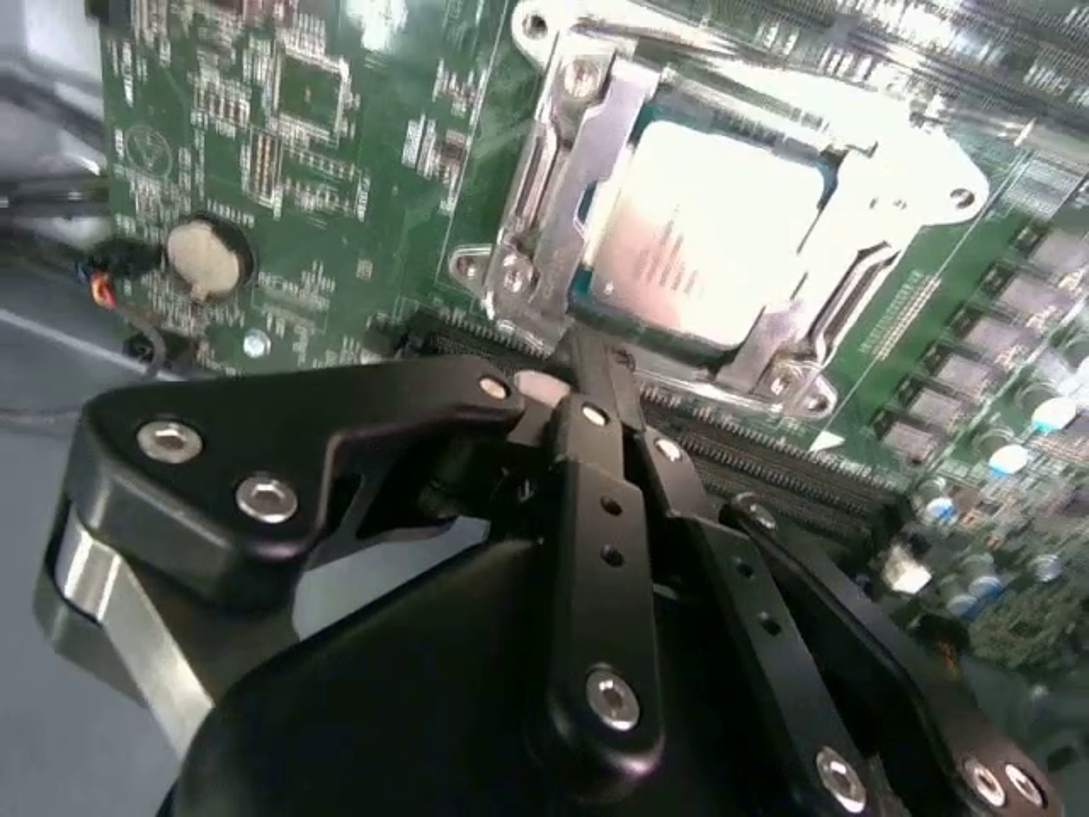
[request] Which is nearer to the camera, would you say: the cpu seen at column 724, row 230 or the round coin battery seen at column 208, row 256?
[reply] the cpu
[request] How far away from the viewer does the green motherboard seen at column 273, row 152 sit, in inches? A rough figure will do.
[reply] 6 in
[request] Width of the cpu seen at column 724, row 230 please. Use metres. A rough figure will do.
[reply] 0.04 m
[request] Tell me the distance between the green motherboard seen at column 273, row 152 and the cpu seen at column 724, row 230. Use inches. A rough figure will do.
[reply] 4 in
